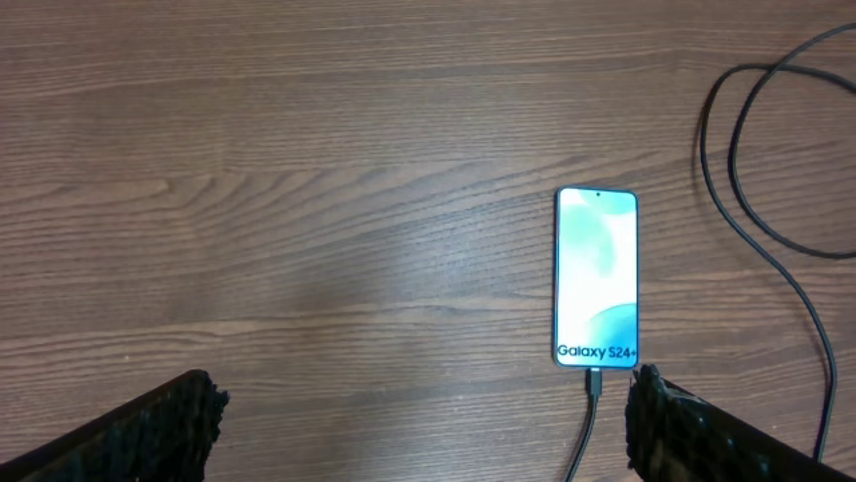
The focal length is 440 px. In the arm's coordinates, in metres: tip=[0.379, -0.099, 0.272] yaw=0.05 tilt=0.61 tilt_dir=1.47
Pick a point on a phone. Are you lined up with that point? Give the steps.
Phone: pixel (595, 330)
Where the gripper would land if lowered vertically: (393, 330)
Offset right in the picture ~ 0.175 m
Offset up in the picture ~ 0.001 m
Picture right, in the arm's axes = (cos(yaw), sin(yaw)) = (cos(0.05), sin(0.05)) = (0.999, 0.050)
Picture up, in the arm's axes = (-sin(yaw), cos(yaw)) = (-0.050, 0.999)
Move = offset right * picture right + offset up * picture up = 0.175 * (0.999, 0.050) + 0.001 * (-0.050, 0.999) = (0.175, 0.010) m
New position = tip + move = (0.379, -0.099) + (0.175, 0.010) = (0.554, -0.089) m
Distance to move = sqrt(0.175**2 + 0.010**2) = 0.175 m
Lined up (within 0.02 m)? 0.175 >= 0.02, so no
